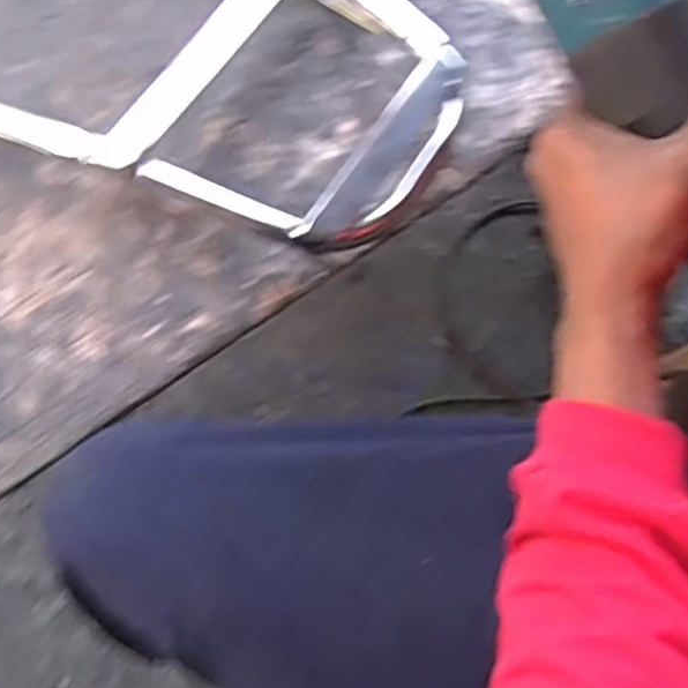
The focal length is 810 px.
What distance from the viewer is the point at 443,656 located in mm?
380

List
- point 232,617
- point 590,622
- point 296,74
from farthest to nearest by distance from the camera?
point 296,74 → point 232,617 → point 590,622

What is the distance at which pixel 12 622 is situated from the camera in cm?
88.7

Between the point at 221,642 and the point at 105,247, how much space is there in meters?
0.28

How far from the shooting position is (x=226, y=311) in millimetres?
535

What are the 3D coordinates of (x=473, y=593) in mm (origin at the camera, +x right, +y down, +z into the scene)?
(60, 116, 392)

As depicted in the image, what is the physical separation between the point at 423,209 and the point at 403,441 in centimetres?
19.9

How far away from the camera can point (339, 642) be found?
377mm

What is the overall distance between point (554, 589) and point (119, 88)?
0.45 metres

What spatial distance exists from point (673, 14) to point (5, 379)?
43.6cm

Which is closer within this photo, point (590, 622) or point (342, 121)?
point (590, 622)

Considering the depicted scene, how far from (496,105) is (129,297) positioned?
0.967 ft

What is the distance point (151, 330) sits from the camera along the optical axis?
535 millimetres

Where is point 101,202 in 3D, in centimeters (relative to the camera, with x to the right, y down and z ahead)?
(-16.9, -9.8, 55.0)

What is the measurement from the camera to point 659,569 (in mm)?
334

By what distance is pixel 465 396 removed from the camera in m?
0.93

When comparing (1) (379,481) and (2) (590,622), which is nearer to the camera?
(2) (590,622)

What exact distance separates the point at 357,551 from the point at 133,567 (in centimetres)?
10.8

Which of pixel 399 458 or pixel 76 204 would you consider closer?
pixel 399 458

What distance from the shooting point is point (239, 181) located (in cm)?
56.4

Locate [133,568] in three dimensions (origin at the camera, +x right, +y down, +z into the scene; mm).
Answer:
(-102, 107, 394)

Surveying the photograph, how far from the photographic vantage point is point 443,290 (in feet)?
3.21

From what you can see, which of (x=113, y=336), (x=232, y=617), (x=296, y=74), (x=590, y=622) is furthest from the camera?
(x=296, y=74)
